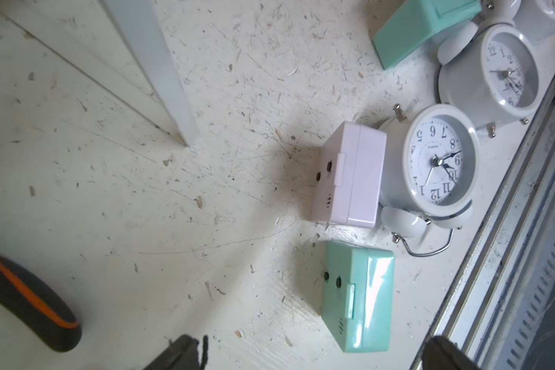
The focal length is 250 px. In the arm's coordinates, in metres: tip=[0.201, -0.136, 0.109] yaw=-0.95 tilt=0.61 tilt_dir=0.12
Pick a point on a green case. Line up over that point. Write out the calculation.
Green case: at (360, 268)
Spot straight below the gripper: (270, 286)
Error right in the image ≈ 0.046 m
Error up in the image ≈ 0.018 m
Image right, in the arm's axes = (cos(yaw), sin(yaw)) = (cos(-0.95), sin(-0.95)) = (0.582, -0.813)
Image up, in the arm's axes = (-sin(yaw), cos(yaw)) = (0.813, 0.582)
Move = error right * image right + error up * image up = 0.046 * (0.582, -0.813) + 0.018 * (0.813, 0.582) = (0.041, -0.027) m
New position = tip + move = (0.201, -0.136) + (0.041, -0.027) = (0.242, -0.163) m
Distance to move = sqrt(0.041^2 + (-0.027)^2) = 0.049 m
Lined up before moving (within 0.02 m)? 0.049 >= 0.02, so no
